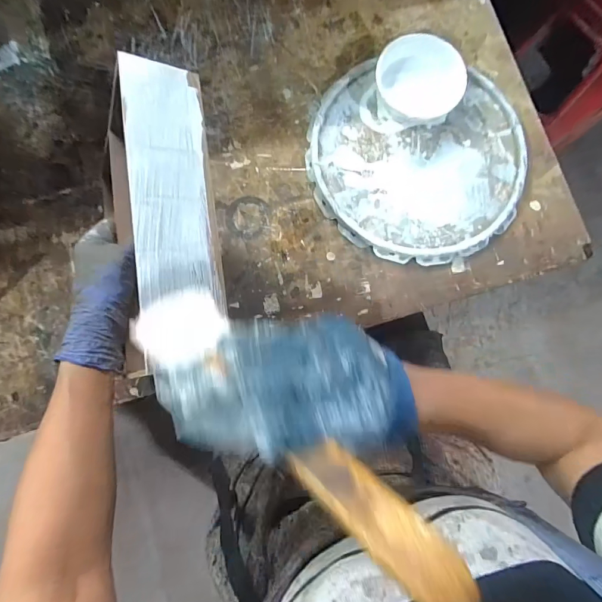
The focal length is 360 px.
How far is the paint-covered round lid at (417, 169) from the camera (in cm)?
49.4
